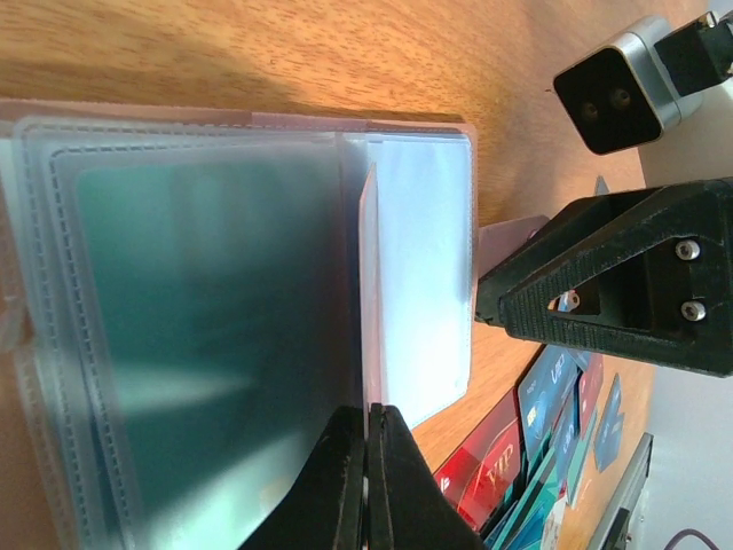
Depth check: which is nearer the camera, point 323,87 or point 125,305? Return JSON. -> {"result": "point 125,305"}
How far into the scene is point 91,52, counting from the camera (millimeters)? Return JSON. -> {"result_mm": 74}
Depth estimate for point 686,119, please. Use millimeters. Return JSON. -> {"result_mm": 169}
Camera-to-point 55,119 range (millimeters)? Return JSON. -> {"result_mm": 67}
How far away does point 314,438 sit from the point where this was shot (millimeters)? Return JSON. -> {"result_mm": 113}
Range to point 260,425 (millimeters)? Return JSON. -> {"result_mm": 99}
